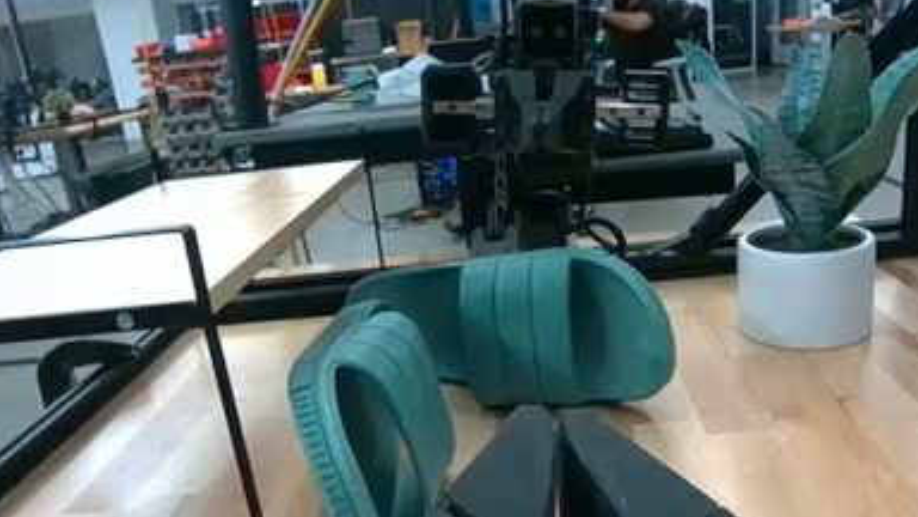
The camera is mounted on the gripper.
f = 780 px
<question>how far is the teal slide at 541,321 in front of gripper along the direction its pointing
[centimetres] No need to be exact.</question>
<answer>32cm</answer>
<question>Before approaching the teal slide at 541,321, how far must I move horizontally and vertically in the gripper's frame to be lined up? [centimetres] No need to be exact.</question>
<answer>right by 2cm, down by 11cm</answer>
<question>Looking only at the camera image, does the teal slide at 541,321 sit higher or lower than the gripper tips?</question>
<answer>higher</answer>
